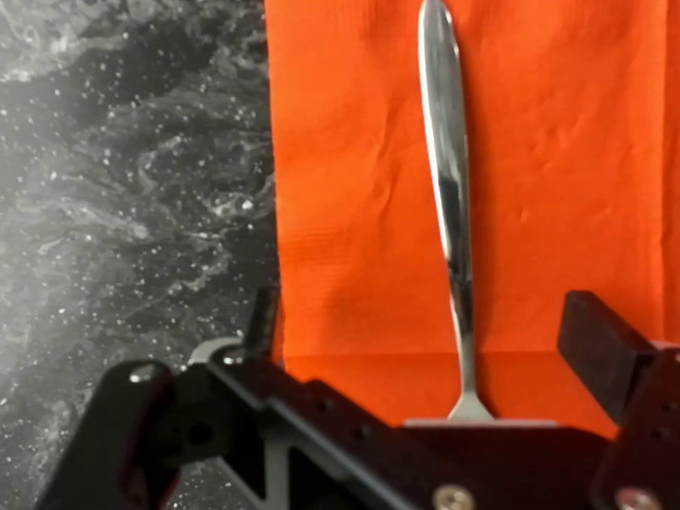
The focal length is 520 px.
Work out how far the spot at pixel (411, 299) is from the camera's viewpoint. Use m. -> Close to 0.173 m.
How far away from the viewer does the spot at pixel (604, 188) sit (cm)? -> Close to 16.7 cm.
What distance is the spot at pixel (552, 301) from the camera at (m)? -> It's about 0.171 m away.
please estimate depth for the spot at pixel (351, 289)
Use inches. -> It's about 6.9 in away.
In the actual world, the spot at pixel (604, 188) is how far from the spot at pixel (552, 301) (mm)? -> Somewhere around 39 mm.
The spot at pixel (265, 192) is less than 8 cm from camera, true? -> No.
